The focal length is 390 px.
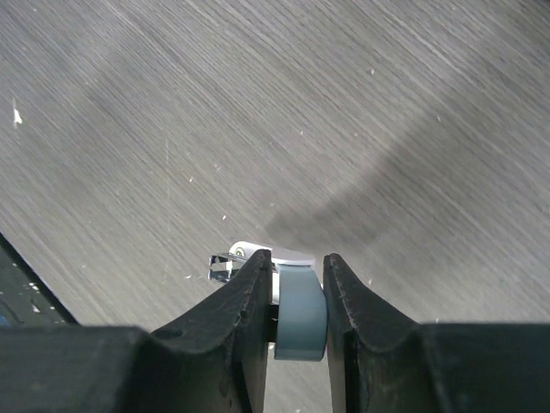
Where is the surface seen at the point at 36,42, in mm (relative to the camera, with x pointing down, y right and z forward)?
(-121, -175, 304)

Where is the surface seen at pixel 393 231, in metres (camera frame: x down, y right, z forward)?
(0.014, 0.069, 0.223)

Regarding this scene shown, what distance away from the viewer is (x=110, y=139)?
0.293 meters

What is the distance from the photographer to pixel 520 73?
184mm

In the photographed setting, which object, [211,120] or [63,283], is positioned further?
[63,283]

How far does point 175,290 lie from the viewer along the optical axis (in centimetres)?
29.4

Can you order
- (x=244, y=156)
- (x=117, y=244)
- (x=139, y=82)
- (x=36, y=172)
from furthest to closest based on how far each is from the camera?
(x=36, y=172)
(x=117, y=244)
(x=139, y=82)
(x=244, y=156)

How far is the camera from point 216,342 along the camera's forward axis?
0.066 metres

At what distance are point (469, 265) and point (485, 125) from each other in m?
0.075

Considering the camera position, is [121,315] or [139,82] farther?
[121,315]

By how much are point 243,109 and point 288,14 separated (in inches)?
2.40

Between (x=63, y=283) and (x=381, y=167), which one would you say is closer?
(x=381, y=167)

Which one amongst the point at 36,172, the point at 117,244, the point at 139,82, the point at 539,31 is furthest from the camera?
the point at 36,172

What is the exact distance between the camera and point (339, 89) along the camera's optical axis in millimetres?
221

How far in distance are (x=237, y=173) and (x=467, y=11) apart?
0.157 metres

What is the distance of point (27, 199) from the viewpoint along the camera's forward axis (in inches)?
13.33

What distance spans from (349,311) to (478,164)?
0.500 feet

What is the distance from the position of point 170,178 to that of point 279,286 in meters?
0.179

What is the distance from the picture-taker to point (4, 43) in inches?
12.49

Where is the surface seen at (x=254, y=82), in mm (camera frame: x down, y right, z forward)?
(-75, -12, 241)

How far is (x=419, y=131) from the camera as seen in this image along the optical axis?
0.682 ft

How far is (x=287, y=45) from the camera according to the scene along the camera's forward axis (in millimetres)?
229

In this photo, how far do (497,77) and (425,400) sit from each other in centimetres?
20.3
